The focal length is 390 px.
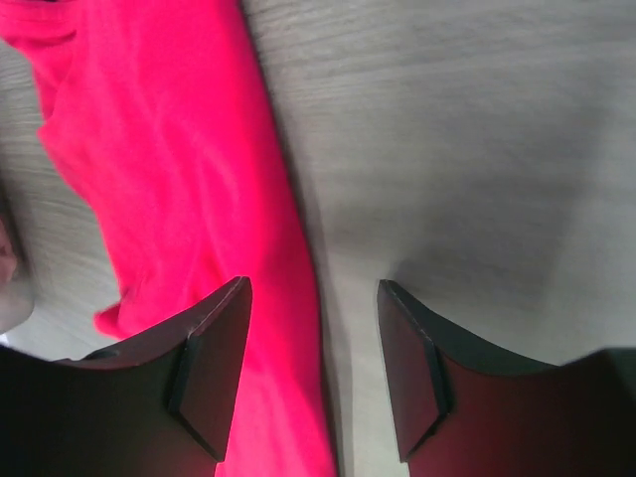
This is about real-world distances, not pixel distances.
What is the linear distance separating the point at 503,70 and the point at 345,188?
66 mm

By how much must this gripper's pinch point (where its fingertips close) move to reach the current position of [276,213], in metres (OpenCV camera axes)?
(-0.015, -0.028, 0.009)

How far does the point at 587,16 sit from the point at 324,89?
81 millimetres

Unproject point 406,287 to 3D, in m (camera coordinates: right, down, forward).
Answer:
(0.033, 0.019, 0.149)

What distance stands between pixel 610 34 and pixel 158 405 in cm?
12.8

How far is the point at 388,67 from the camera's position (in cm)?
12.8

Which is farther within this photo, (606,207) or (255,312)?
(255,312)

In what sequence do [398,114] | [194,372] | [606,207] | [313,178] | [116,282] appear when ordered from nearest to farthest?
[194,372], [606,207], [398,114], [313,178], [116,282]

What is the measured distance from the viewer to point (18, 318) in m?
0.436

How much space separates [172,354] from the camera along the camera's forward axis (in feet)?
0.239

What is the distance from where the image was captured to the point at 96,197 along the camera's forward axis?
25.4cm

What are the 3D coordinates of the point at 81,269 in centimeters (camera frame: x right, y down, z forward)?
(-20.9, 2.8, 33.9)

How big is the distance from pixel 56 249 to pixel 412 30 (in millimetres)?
374

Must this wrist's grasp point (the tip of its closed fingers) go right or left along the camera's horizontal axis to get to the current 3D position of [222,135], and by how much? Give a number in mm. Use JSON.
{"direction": "left", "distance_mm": 36}

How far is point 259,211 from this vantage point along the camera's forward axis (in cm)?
15.6

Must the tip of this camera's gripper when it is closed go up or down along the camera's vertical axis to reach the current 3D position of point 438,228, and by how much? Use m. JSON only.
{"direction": "up", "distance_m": 0.021}

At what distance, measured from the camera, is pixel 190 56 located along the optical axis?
156 millimetres

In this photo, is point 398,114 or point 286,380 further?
point 286,380

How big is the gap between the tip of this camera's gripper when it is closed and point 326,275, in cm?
2.3

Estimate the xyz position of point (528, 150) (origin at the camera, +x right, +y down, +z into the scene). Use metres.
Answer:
(0.060, -0.025, 0.111)

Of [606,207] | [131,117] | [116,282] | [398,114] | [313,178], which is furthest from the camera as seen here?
[116,282]

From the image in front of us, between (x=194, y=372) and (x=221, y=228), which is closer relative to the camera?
(x=194, y=372)

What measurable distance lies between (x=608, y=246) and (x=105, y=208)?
0.861ft

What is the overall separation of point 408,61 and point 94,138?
19.3 cm

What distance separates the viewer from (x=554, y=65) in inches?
4.02

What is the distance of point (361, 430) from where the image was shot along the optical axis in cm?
18.7

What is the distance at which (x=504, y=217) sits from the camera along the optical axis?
0.395 ft
